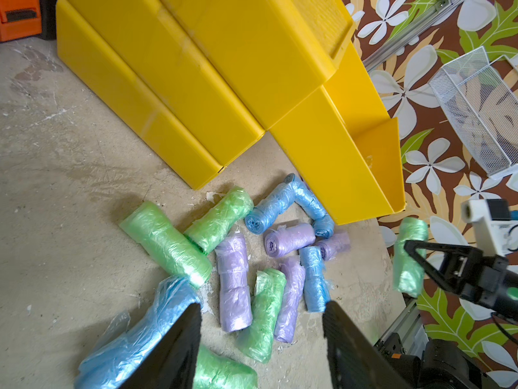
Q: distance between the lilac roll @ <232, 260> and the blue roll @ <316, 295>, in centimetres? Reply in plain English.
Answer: Straight-line distance, the lilac roll @ <232, 260> to the blue roll @ <316, 295>: 16.9 centimetres.
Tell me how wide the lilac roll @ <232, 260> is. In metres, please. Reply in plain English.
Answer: To grasp the lilac roll @ <232, 260>, the gripper must open about 0.032 metres.
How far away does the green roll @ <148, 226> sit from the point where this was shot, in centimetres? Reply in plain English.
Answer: The green roll @ <148, 226> appears at a camera distance of 22.1 centimetres.
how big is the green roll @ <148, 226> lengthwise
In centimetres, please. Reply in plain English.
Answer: The physical length of the green roll @ <148, 226> comes to roughly 10.1 centimetres.
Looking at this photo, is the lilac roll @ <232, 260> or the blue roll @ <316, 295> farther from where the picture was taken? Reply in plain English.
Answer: From the camera's viewpoint, the farther of the lilac roll @ <232, 260> and the blue roll @ <316, 295> is the blue roll.
